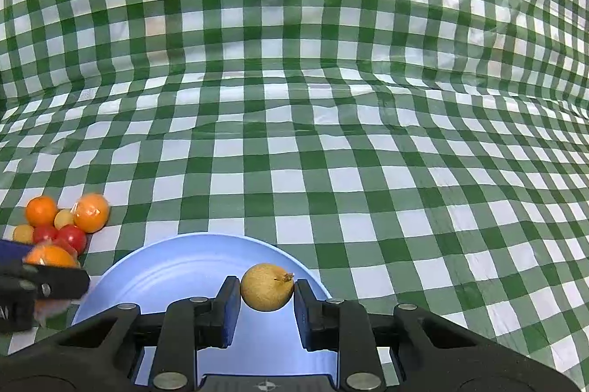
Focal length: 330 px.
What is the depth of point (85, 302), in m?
0.21
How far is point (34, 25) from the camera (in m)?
0.39
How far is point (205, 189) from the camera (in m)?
0.33
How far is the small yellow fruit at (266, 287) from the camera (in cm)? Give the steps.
Actual span ≈ 2.2 cm
Opposite edges: (263, 310), (270, 263)
Apparent span = sqrt((270 - 263)^2 + (310 - 263)^2) = 48 px
Depth = focal length * actual span / apparent span = 330 * 2.2 / 48 = 15.1 cm
